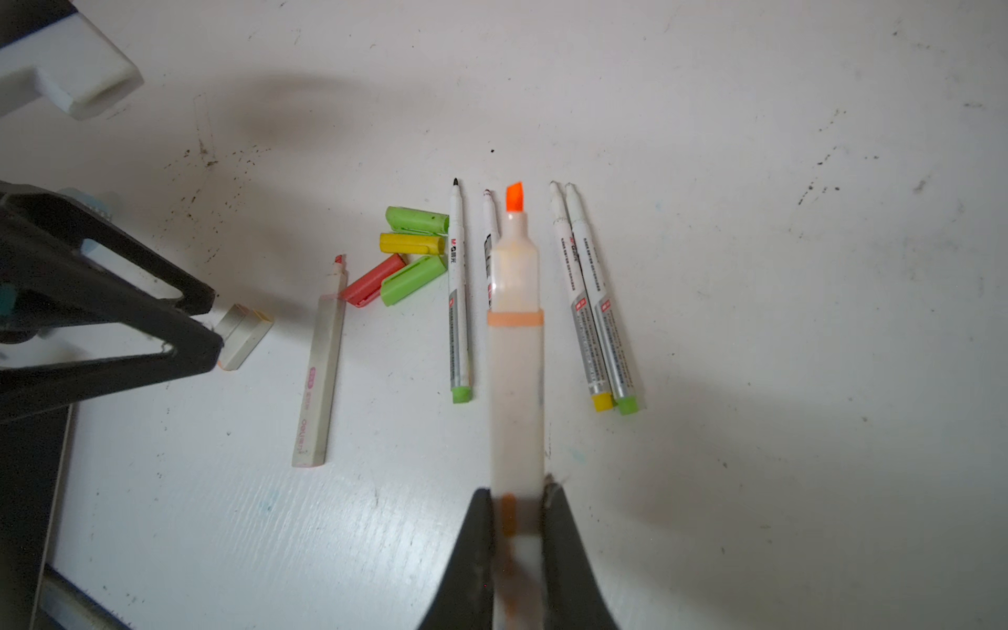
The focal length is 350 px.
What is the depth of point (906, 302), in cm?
17.0
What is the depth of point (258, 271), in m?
0.247
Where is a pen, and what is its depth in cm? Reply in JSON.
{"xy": [593, 359], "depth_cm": 18.0}
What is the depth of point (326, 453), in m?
0.200
